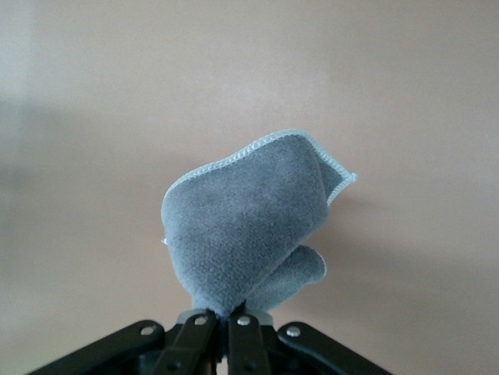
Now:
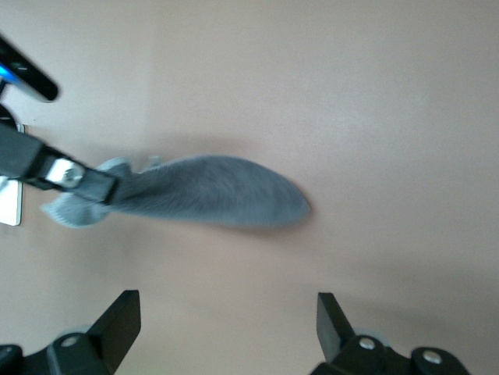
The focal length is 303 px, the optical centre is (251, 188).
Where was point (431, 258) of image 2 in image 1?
[323, 233]
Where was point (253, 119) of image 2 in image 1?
[156, 83]
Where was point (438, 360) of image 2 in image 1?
on the gripper
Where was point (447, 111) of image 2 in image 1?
[345, 92]
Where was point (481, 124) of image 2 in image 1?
[372, 108]
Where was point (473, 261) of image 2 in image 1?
[357, 236]
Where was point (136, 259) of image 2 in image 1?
[18, 236]
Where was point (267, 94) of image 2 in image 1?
[172, 57]
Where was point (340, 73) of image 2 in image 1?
[248, 42]
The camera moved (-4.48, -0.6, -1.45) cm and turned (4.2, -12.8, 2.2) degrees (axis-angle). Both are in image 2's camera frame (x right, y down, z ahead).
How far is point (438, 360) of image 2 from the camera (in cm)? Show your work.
Same point in image 1: it moves with the camera, so can't triangulate
Depth ≈ 9.2 cm
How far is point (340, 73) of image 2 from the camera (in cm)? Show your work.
Same point in image 1: (248, 42)
Lens distortion: small
Corrected for the turn = (248, 42) rotated by (-4.2, 12.8, -2.2) degrees = (310, 65)
Parallax in x = 310 - 340 = -30 px
Pixels from centre = 310 - 251 = 59 px
Depth = (focal length · move right - pixels from centre · move ahead) / parallax = (303 · (-4.48) - 59 · (-1.45)) / (-30) = (-1357.44 - (-85.55)) / (-30) = -1271.89 / (-30) = 42.4 cm
